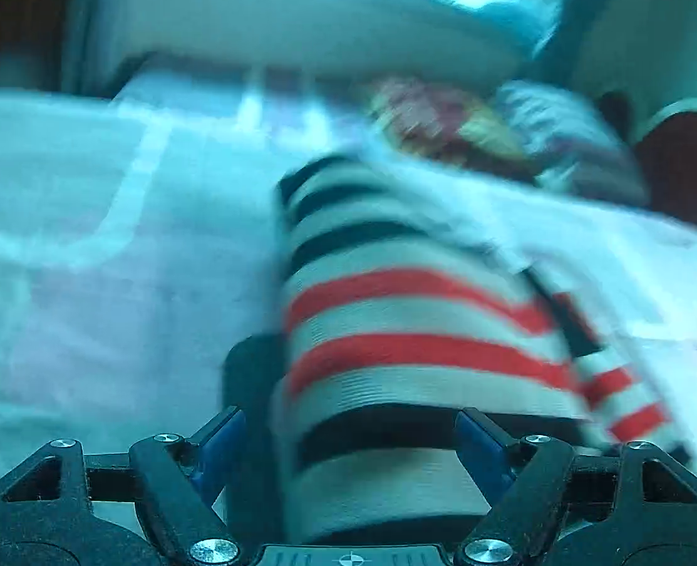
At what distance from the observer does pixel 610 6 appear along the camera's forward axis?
1587 mm

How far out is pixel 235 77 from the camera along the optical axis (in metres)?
1.493

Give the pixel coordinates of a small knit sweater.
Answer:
(414, 322)

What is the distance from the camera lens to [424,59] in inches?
70.03

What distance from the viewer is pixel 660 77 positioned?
1.586 m

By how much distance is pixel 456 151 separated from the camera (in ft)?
4.173

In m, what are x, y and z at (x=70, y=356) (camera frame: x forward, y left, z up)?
(0.208, 0.144, -0.036)

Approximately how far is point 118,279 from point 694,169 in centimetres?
188.6

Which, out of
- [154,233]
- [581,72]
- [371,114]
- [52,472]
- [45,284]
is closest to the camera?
[52,472]

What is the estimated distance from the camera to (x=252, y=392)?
23.2cm

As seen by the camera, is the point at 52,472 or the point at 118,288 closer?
the point at 52,472

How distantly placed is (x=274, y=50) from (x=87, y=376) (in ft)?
5.728

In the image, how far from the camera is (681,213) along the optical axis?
4.721 feet

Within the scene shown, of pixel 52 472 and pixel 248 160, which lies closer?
pixel 52 472

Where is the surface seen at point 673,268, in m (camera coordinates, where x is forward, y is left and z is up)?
(0.547, -0.460, 0.026)

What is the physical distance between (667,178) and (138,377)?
1.944 metres

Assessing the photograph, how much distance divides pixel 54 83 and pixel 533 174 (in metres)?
1.851

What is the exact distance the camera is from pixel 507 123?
5.178 feet
